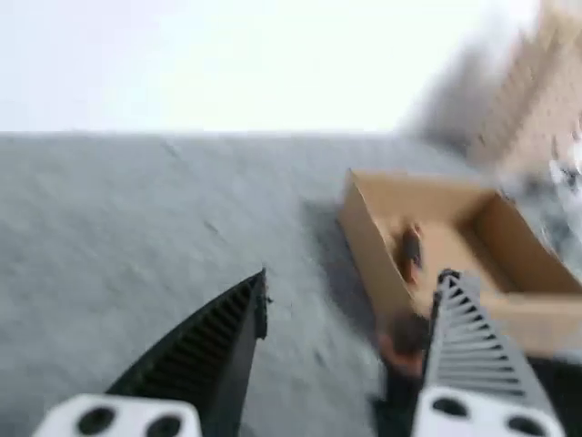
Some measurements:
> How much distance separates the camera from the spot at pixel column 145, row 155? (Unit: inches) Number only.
16.0
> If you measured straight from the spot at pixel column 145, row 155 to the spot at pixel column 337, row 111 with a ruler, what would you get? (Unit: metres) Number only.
0.247
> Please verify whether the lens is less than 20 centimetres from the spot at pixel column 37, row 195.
No
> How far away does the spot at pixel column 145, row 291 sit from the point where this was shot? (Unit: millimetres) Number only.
278
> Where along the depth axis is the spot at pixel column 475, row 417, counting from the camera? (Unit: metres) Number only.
0.070
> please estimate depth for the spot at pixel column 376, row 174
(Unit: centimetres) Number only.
36.9
